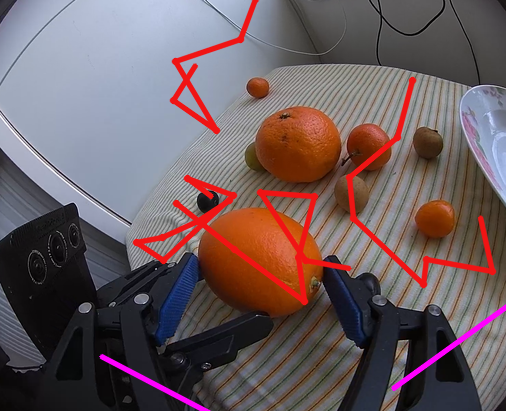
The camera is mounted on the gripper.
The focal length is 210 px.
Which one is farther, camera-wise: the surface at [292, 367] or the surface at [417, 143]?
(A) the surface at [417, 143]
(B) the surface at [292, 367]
(A)
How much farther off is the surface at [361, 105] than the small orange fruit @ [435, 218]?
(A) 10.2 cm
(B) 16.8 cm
(A)
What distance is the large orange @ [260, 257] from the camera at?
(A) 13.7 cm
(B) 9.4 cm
(B)
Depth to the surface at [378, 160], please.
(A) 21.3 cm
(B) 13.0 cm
(B)
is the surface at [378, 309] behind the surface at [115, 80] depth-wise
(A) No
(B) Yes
(A)
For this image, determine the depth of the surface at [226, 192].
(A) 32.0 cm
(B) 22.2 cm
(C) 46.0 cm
(B)
